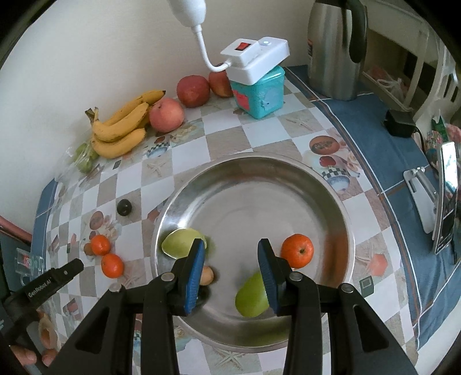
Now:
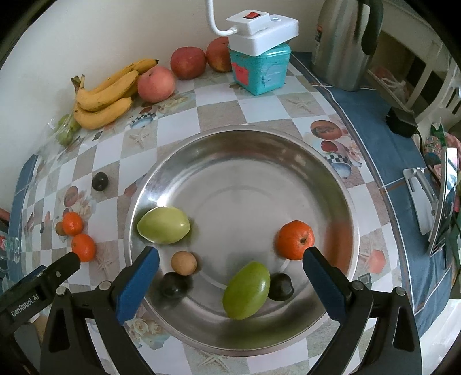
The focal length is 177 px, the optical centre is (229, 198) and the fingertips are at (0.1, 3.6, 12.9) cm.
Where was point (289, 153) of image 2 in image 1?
[288, 173]
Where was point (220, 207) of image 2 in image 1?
[232, 226]
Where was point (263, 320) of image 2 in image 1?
[273, 320]
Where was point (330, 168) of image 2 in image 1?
[325, 183]
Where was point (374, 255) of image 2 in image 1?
[375, 259]
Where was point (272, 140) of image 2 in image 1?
[273, 164]
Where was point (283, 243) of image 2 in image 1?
[285, 254]
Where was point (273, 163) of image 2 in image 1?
[276, 184]
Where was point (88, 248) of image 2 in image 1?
[117, 265]
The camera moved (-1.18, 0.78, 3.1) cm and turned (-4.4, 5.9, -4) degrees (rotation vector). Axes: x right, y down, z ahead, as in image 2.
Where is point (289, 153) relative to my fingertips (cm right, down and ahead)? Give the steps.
Same point in image 1: (288, 173)
Lens distortion: small
Corrected for the turn = (288, 173) rotated by (4.4, -5.9, 4) degrees = (271, 163)
Parallax in x = 271 - 289 = -18 px
Pixels from centre = 271 - 229 = 42 px
Depth = (focal length * move right - pixels from centre * move ahead) / parallax = (177 * (-1.18) - 42 * 3.1) / (-18) = (-208.86 - 130.2) / (-18) = -339.06 / (-18) = 18.8 cm
Right of the camera ~ 6.8 cm
Down from the camera ~ -5.1 cm
Offset = (right, down, depth) - fingertips = (6.8, -5.1, 18.8) - (0.1, 3.6, 12.9) = (6.7, -8.7, 5.9) cm
Would the fingertips close on that exact spot? no
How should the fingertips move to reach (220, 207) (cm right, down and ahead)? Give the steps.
Same point in image 1: (232, 226)
Lens distortion: small
Corrected for the turn = (232, 226) rotated by (4.4, -5.9, 4) degrees = (212, 212)
Parallax in x = 212 - 220 = -8 px, too small to triangulate
Depth ~ 19.4 cm
Right of the camera = (x - centre x) * depth / focal length = (220 - 229) * 19.4 / 177 = -1.0 cm
Down from the camera = (y - centre y) * depth / focal length = (207 - 198) * 19.4 / 177 = 1.0 cm
Offset = (right, down, depth) - fingertips = (-1.0, 1.0, 19.4) - (0.1, 3.6, 12.9) = (-1.1, -2.6, 6.5) cm
Would the fingertips close on that exact spot? no
